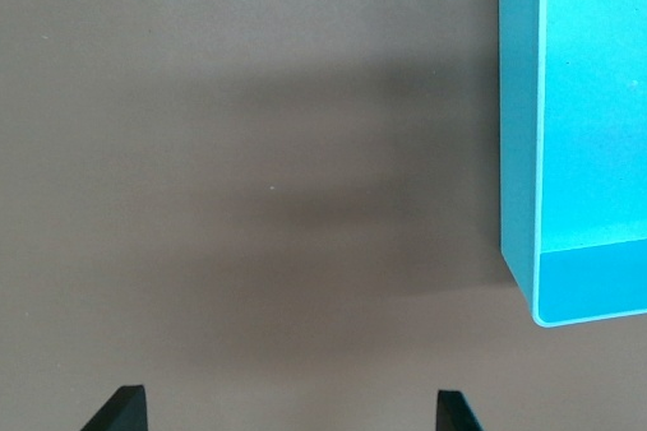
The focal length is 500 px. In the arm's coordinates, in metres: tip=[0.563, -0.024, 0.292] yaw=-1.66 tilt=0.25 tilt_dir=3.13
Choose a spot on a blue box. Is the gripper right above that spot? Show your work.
Blue box: pixel (615, 10)
Where the gripper would land: (305, 170)
Gap right in the image: about 0.249 m
Gap up in the image: about 0.130 m
Image right, in the arm's axes = (cos(yaw), sin(yaw)) = (cos(-1.66), sin(-1.66)) = (-0.089, -0.996)
Image up, in the arm's axes = (-sin(yaw), cos(yaw)) = (0.996, -0.089)
Move = gap right * image right + gap up * image up = 0.249 * (-0.089, -0.996) + 0.130 * (0.996, -0.089) = (0.107, -0.260) m
Target = tip + move = (0.563, -0.024) + (0.107, -0.260) = (0.670, -0.284) m
Length of the move = sqrt(0.107^2 + (-0.260)^2) = 0.281 m
Lined up (within 0.02 m)? 0.281 >= 0.02, so no
